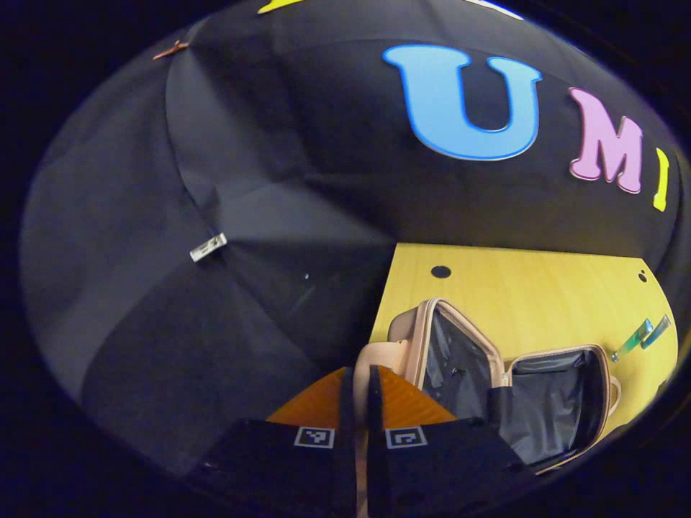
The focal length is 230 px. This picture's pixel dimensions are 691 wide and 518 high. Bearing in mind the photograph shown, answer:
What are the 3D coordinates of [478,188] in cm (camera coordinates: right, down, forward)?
(30.4, -18.9, 45.8)

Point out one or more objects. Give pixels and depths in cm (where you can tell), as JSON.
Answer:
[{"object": "open pink suitcase", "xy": [535, 403]}, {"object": "table", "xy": [535, 288], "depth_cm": 46.5}]

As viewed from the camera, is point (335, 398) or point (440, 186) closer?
point (335, 398)

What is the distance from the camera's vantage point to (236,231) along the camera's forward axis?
495mm

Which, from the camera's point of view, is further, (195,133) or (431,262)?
(431,262)

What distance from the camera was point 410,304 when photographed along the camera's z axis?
0.53 meters

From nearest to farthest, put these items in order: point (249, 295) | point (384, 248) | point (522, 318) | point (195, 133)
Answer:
point (195, 133) → point (522, 318) → point (249, 295) → point (384, 248)

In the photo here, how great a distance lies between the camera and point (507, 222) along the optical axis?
50.5 cm

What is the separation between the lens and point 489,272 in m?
0.56

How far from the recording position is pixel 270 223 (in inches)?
21.34

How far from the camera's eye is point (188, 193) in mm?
398

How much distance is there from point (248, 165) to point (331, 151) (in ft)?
0.62

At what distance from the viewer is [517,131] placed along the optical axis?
0.31m

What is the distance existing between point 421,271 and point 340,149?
417 millimetres

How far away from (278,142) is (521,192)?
0.58 metres

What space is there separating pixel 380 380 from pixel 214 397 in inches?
20.62

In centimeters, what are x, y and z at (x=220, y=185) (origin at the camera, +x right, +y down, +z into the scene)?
(-27.5, -17.9, 43.3)

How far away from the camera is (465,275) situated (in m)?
0.57
